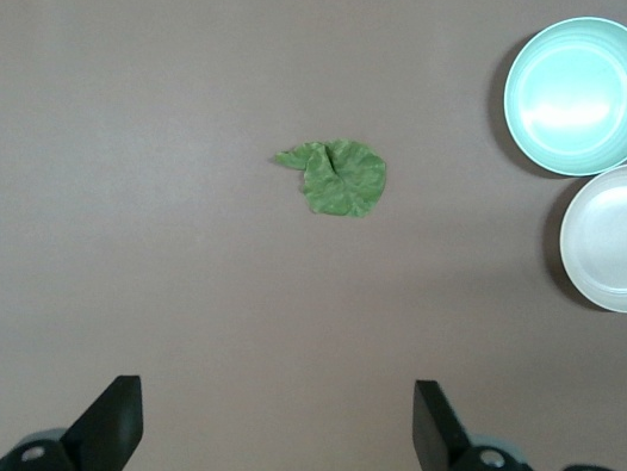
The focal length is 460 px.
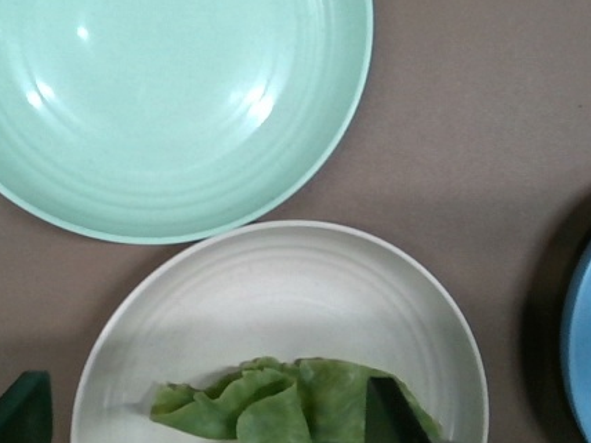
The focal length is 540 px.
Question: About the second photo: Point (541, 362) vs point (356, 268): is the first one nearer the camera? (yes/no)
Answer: No.

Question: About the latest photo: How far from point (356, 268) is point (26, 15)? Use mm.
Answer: 194

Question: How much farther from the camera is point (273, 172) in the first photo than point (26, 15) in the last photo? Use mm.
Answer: 401

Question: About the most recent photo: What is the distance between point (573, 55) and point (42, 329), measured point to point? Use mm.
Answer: 311

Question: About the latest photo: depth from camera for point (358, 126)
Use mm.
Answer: 275

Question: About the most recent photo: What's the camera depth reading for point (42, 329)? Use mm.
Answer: 246

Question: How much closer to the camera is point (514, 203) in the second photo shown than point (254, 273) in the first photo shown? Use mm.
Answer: 343

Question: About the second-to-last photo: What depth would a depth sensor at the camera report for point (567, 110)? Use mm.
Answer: 608

